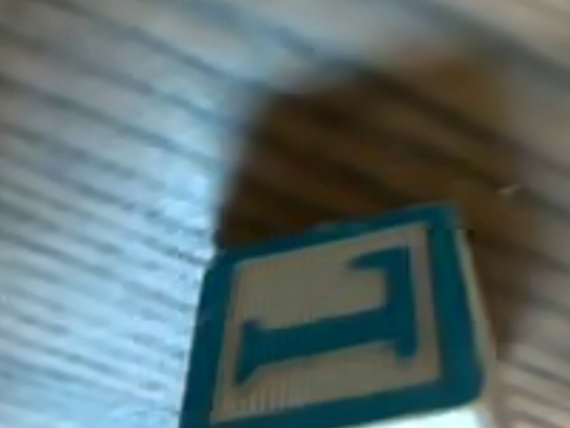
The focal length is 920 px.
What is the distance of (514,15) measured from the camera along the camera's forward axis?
93 millimetres

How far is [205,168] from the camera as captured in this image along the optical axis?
106mm

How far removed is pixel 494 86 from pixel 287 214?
0.094 ft

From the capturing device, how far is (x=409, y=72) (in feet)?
0.32

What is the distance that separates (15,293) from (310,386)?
4.7cm

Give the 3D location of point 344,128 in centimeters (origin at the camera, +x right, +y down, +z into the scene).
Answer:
(0.7, -1.0, 10.2)

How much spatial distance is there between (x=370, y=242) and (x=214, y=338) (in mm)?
20

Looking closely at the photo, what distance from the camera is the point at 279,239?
11.0 centimetres

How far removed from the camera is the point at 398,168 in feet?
0.34

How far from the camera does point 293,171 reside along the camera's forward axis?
0.347ft

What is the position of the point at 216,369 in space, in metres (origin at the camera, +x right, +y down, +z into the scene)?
(-0.007, 0.016, 0.097)

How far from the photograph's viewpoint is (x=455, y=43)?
0.10 metres

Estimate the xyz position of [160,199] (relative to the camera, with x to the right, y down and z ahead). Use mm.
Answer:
(-14, -2, 109)

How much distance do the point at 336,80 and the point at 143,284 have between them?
3.8cm

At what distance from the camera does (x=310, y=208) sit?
10.9cm

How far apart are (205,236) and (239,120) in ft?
0.06

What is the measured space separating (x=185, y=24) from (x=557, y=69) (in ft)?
0.13

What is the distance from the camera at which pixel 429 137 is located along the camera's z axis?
4.03 inches
